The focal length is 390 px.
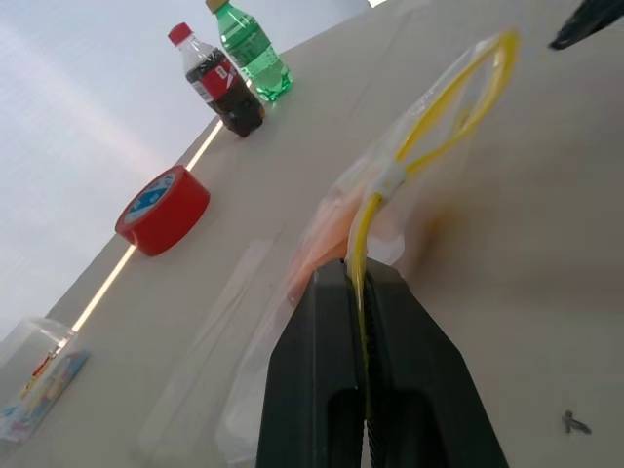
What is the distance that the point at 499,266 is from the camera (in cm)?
18.0

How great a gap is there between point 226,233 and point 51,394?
212mm

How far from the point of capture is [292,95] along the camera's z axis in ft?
1.78

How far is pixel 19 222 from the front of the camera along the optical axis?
2.179ft

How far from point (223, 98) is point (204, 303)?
11.71 inches

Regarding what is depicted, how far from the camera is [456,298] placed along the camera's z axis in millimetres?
181

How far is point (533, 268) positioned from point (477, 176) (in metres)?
0.08

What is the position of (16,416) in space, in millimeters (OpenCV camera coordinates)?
(-256, 157, 330)

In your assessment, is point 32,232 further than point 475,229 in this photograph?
Yes

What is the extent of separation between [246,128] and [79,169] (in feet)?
1.34

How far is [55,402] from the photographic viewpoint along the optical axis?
0.34 metres

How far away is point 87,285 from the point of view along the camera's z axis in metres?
0.51

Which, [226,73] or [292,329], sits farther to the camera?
[226,73]

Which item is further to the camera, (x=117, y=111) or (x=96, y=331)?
(x=117, y=111)

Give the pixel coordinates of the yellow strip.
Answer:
(433, 136)

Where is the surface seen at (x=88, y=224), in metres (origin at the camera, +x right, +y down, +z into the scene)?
(-0.431, -0.023, 0.737)

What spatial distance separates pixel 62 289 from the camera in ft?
2.32

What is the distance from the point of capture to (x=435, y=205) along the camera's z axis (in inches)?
9.06
